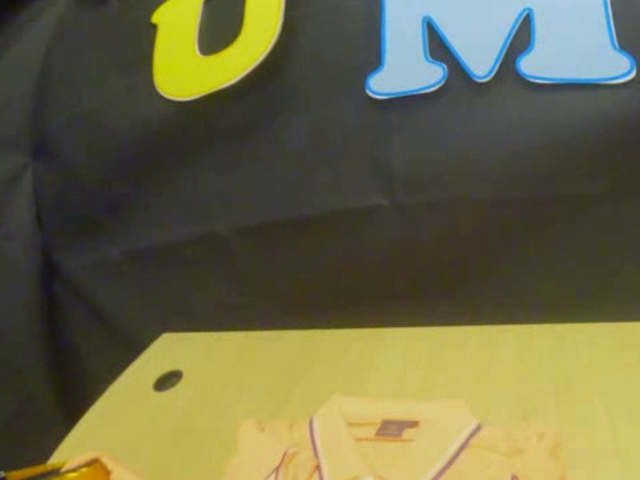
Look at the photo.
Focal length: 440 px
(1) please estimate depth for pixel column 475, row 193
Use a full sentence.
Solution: Pixel column 475, row 193 sits 521 mm from the camera.
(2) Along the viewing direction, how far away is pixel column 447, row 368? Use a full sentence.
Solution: The z-distance from the camera to pixel column 447, row 368 is 457 mm.
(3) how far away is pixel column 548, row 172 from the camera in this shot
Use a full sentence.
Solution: From the viewpoint of this photo, pixel column 548, row 172 is 471 mm away.
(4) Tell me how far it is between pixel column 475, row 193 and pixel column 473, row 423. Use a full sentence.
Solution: In the real scene, pixel column 475, row 193 and pixel column 473, row 423 are separated by 326 mm, point to point.
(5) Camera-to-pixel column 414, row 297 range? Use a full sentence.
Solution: In camera coordinates, pixel column 414, row 297 has a depth of 592 mm.
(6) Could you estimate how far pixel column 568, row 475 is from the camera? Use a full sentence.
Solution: Pixel column 568, row 475 lies at roughly 252 mm from the camera.
